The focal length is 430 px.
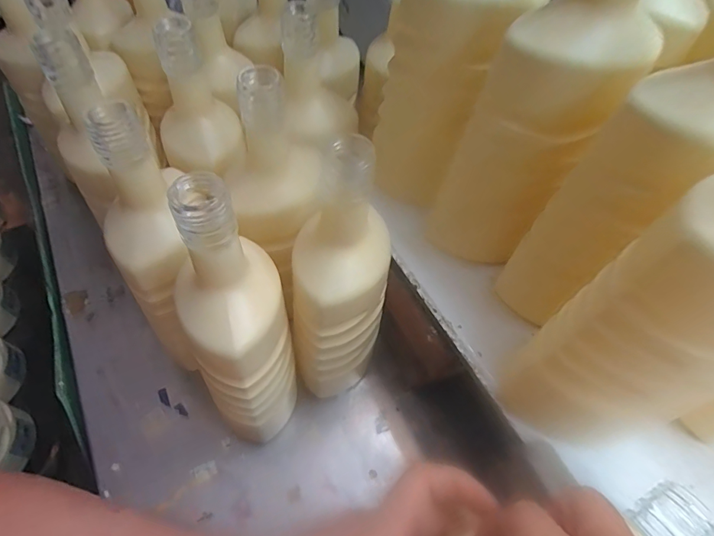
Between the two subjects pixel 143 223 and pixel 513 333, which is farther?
pixel 513 333

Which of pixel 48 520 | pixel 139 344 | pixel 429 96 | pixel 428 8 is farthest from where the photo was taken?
pixel 139 344

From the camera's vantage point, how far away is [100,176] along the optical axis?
331 millimetres

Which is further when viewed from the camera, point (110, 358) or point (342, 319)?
point (110, 358)

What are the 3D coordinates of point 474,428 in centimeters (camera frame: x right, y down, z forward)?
(10.5, 14.4, 38.7)

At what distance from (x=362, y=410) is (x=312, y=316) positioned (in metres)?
0.158

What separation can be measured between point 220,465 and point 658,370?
13.11 inches

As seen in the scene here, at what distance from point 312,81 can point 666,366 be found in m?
0.323

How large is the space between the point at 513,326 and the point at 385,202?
0.141 metres

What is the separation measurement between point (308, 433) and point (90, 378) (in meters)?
0.215

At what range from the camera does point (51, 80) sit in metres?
0.287

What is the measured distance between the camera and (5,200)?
78.4 cm

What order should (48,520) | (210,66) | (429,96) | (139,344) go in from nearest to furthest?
1. (48,520)
2. (429,96)
3. (210,66)
4. (139,344)

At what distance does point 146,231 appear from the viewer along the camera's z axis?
0.283 meters

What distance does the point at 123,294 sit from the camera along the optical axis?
458 millimetres

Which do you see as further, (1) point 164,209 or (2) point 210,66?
(2) point 210,66

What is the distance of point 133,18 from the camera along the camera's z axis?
433 millimetres

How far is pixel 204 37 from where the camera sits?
39.4 centimetres

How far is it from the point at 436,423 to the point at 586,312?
0.748 ft

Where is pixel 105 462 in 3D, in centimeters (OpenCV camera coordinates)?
(-21.7, 16.8, 35.9)

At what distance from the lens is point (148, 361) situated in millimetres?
413

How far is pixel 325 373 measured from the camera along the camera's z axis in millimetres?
360

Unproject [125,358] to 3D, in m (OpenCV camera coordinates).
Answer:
(-0.230, 0.090, 0.413)
